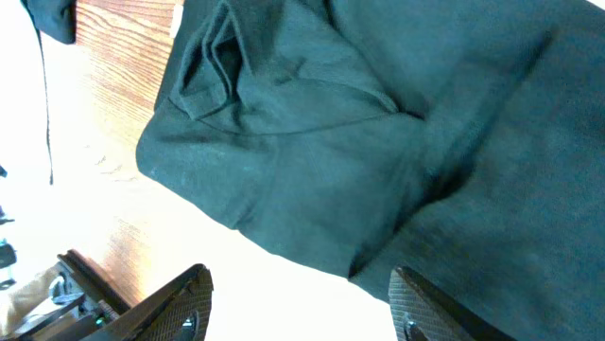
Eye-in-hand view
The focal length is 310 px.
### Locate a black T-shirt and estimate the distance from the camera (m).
(379, 123), 0.159 metres

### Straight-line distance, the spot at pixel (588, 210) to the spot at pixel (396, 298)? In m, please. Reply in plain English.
Just about 0.097 metres.

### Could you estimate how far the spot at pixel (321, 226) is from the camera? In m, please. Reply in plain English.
Maybe 0.184 metres.

